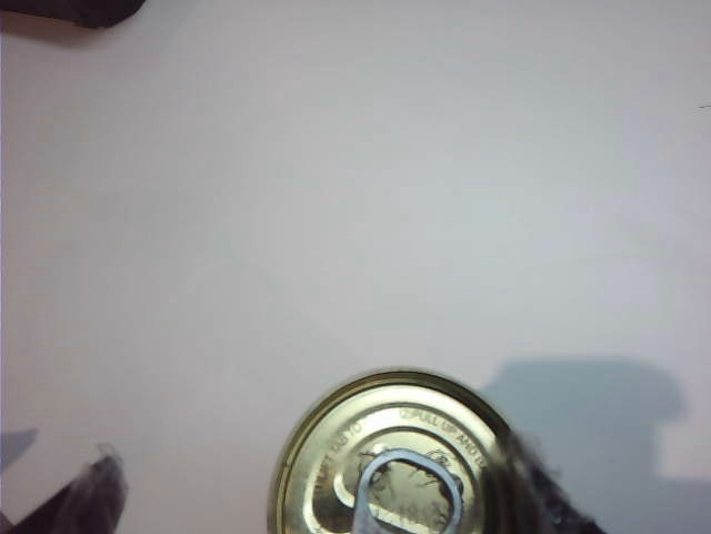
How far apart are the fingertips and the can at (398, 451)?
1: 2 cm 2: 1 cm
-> 1
